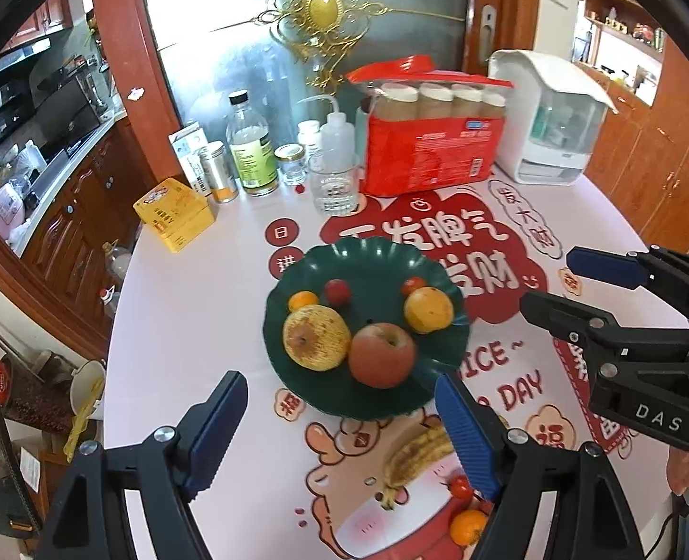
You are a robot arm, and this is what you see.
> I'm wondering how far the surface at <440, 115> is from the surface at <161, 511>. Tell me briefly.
Close to 501 mm.
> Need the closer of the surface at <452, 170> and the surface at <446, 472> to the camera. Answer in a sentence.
The surface at <446, 472> is closer to the camera.
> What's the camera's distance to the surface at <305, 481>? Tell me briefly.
Approximately 246 mm.
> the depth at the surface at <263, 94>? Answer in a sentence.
Its depth is about 468 mm.
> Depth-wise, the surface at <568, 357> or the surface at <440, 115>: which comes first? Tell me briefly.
Should be the surface at <568, 357>.
